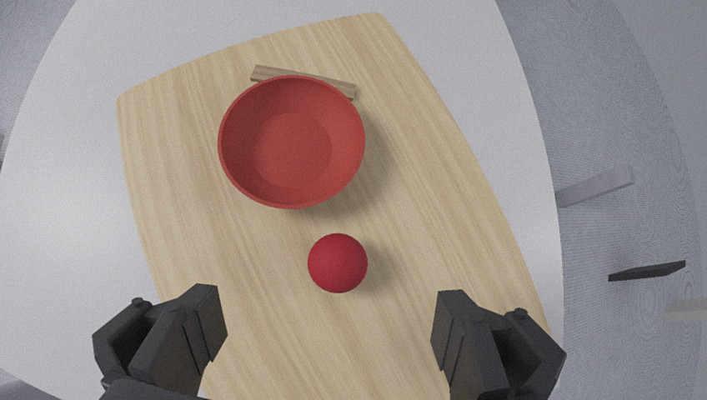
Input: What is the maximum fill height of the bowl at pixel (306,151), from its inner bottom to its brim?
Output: approximately 2.5 cm
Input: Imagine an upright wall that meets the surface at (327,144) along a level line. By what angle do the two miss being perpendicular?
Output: approximately 1°
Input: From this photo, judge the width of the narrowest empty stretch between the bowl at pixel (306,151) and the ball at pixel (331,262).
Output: approximately 2.2 cm
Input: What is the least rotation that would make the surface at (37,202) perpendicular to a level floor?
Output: approximately 90°
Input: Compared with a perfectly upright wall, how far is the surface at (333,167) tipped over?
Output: approximately 52°
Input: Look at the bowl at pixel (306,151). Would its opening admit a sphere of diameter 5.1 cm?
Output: yes
